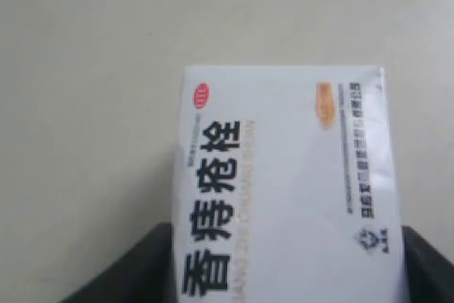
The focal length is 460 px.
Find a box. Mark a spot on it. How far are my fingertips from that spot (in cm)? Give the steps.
Where the fingertips would meet: at (290, 258), depth ≈ 12.0 cm
Box: at (286, 240), depth ≈ 9.5 cm
Forward = object depth − fingertip depth = 9.5 − 12.0 = -2.5 cm
Right of the fingertips ≈ -0.1 cm
Down from the fingertips ≈ -1.0 cm
Distance = √(forward² + right² + down²) = √((-2.5)² + (-0.1)² + (-1.0)²) = 2.7 cm
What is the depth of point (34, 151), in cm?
17.2
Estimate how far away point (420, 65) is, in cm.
18.0
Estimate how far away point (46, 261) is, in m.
0.149
